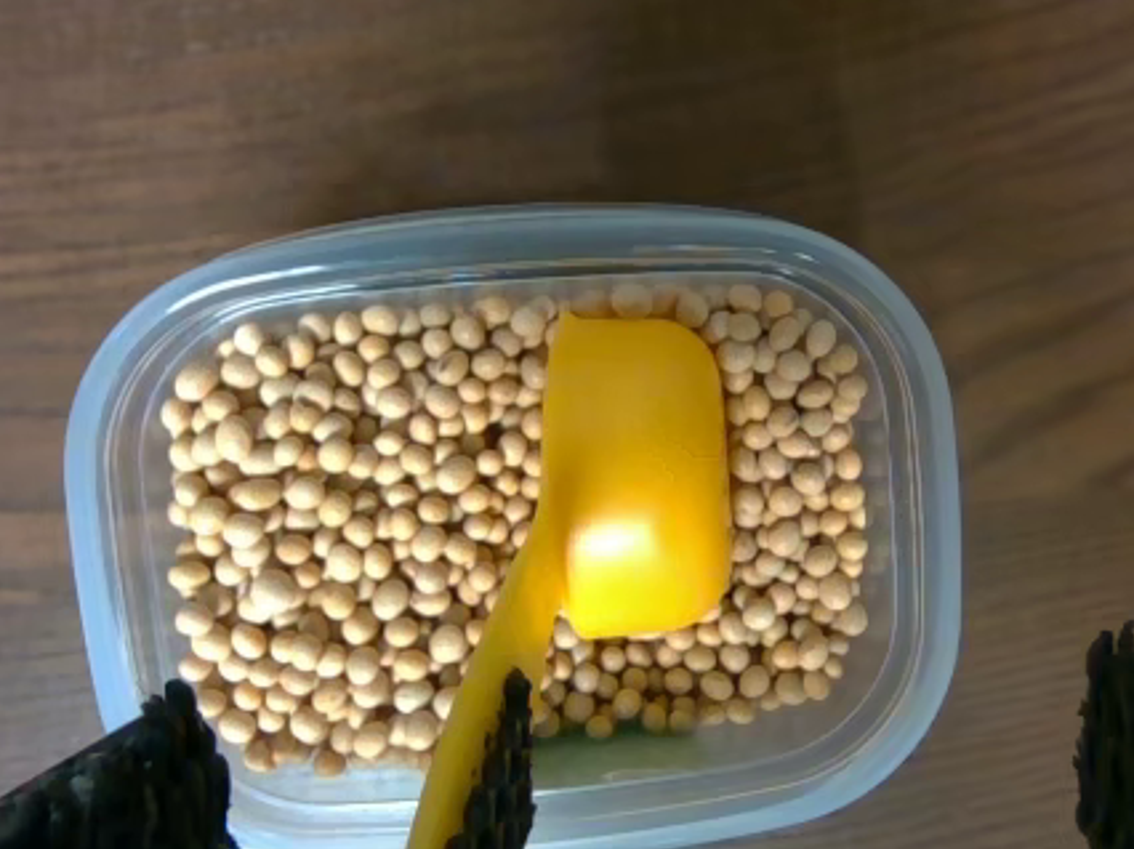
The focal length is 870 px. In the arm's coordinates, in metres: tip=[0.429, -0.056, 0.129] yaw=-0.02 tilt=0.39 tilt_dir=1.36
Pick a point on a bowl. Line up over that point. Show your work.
Bowl: at (642, 794)
Going straight down, the gripper lands at: (601, 622)
Gap right in the picture ≈ 0.008 m
Gap up in the picture ≈ -0.036 m
Picture right, in the arm's axes = (cos(yaw), sin(yaw)) = (cos(-0.02), sin(-0.02)) = (1.000, -0.020)
Picture up, in the arm's axes = (-sin(yaw), cos(yaw)) = (0.020, 1.000)
Move = gap right × picture right + gap up × picture up = 0.008 × (1.000, -0.020) + (-0.036) × (0.020, 1.000) = (0.007, -0.036) m
Goal = tip + move = (0.429, -0.056) + (0.007, -0.036) = (0.436, -0.092) m
Distance to move = √(0.007² + (-0.036)²) = 0.037 m
Lined up before the move (within 0.02 m)? 0.037 ≥ 0.02, so no
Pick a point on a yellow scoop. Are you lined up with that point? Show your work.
Yellow scoop: at (624, 552)
Going straight down, the gripper lands at: (601, 622)
Gap right in the picture ≈ 0.004 m
Gap up in the picture ≈ 0.013 m
Picture right, in the arm's axes = (cos(yaw), sin(yaw)) = (cos(-0.02), sin(-0.02)) = (1.000, -0.020)
Picture up, in the arm's axes = (-sin(yaw), cos(yaw)) = (0.020, 1.000)
Move = gap right × picture right + gap up × picture up = 0.004 × (1.000, -0.020) + 0.013 × (0.020, 1.000) = (0.004, 0.013) m
Goal = tip + move = (0.429, -0.056) + (0.004, 0.013) = (0.433, -0.043) m
Distance to move = √(0.004² + 0.013²) = 0.014 m
Lined up (within 0.02 m)? 0.014 < 0.02, so yes
